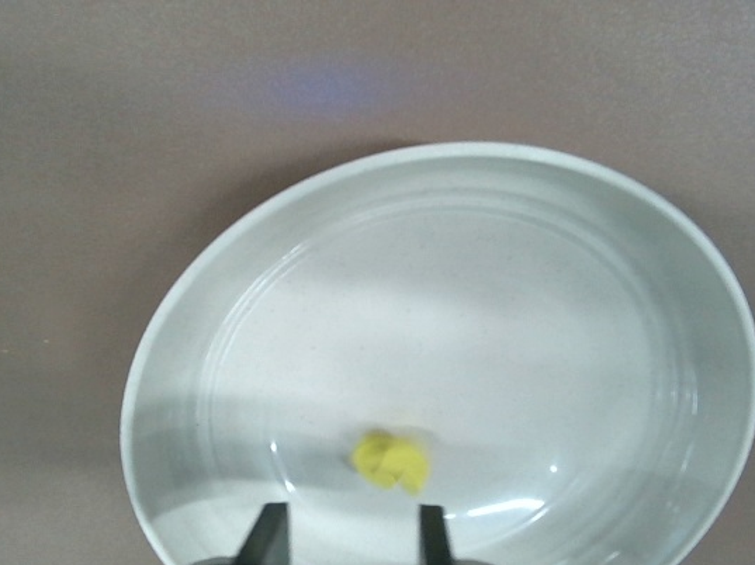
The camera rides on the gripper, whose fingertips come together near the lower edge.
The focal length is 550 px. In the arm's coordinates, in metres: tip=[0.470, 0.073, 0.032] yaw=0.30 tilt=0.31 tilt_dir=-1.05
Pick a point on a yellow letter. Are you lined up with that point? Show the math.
Yellow letter: pixel (392, 460)
Where the gripper would land: (353, 472)
Error right in the image ≈ 0.014 m
Error up in the image ≈ 0.008 m
Image right, in the arm's axes = (cos(yaw), sin(yaw)) = (cos(0.30), sin(0.30)) = (0.955, 0.296)
Image up, in the arm's axes = (-sin(yaw), cos(yaw)) = (-0.296, 0.955)
Move = error right × image right + error up × image up = 0.014 × (0.955, 0.296) + 0.008 × (-0.296, 0.955) = (0.011, 0.012) m
New position = tip + move = (0.470, 0.073) + (0.011, 0.012) = (0.481, 0.085) m
Distance to move = √(0.011² + 0.012²) = 0.016 m
Lined up (within 0.02 m)? 0.016 < 0.02, so yes
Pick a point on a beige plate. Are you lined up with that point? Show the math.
Beige plate: pixel (615, 280)
Where the gripper would land: (353, 472)
Error right in the image ≈ 0.082 m
Error up in the image ≈ 0.070 m
Image right, in the arm's axes = (cos(yaw), sin(yaw)) = (cos(0.30), sin(0.30)) = (0.955, 0.296)
Image up, in the arm's axes = (-sin(yaw), cos(yaw)) = (-0.296, 0.955)
Move = error right × image right + error up × image up = 0.082 × (0.955, 0.296) + 0.070 × (-0.296, 0.955) = (0.058, 0.091) m
New position = tip + move = (0.470, 0.073) + (0.058, 0.091) = (0.528, 0.164) m
Distance to move = √(0.058² + 0.091²) = 0.108 m
Lined up (within 0.02 m)? 0.108 ≥ 0.02, so no
